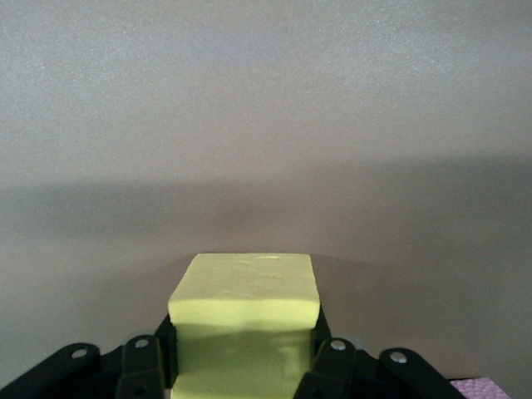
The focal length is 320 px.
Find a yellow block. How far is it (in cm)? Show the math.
Location: (244, 309)
Opposite edges: (176, 326), (313, 326)
Size in the image = 313 - 176 = 137 px
Actual size ≈ 5.3 cm
Distance from the camera = focal length × actual size / size in the image = 320 × 5.3 / 137 = 12.4 cm
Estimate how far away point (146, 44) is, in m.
0.152
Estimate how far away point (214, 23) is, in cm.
14.9
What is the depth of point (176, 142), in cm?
16.3
